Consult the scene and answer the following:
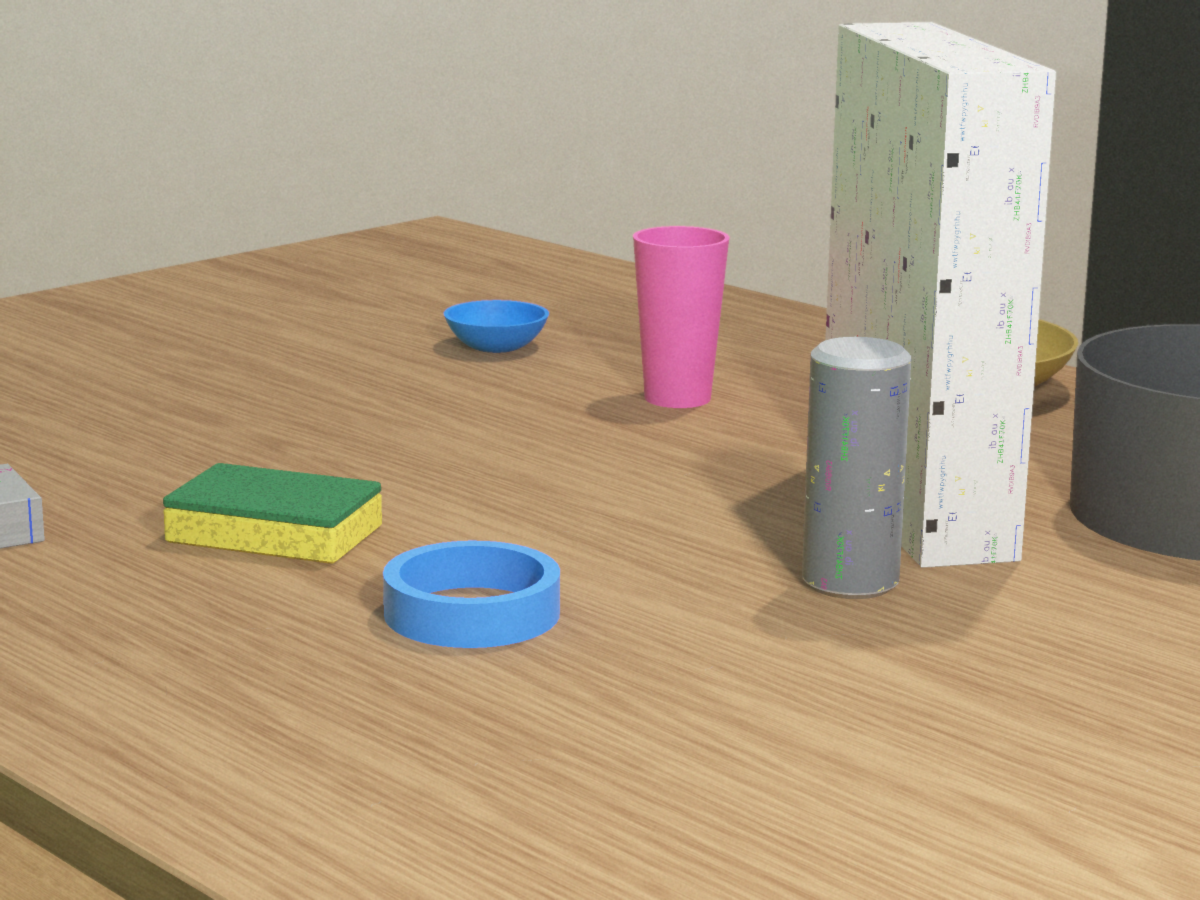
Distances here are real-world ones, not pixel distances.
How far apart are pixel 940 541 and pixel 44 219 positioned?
309.7 cm

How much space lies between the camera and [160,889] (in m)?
0.962

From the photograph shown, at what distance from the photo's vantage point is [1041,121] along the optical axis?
122.6cm

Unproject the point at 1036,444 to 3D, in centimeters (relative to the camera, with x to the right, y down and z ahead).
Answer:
(28.5, -0.4, 151.1)

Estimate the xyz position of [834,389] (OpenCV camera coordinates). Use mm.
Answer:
(123, -32, 1212)

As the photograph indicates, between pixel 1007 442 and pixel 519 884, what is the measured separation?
1.511 feet

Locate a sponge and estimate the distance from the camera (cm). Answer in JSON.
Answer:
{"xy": [273, 512], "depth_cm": 129.0}

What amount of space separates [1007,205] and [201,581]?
1.574 feet

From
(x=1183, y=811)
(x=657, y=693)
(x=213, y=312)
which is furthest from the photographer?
(x=213, y=312)

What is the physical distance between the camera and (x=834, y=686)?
113.6 cm

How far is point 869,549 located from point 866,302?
0.190m

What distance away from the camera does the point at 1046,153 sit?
1232mm

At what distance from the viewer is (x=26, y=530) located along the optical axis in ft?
4.301

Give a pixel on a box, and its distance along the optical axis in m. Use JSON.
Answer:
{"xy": [945, 264], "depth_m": 1.240}

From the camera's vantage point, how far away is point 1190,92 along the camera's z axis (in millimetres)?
2594

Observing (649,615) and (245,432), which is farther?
(245,432)

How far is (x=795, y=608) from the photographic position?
1234mm

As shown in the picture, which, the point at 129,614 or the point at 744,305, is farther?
the point at 744,305

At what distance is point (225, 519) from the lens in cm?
130.1
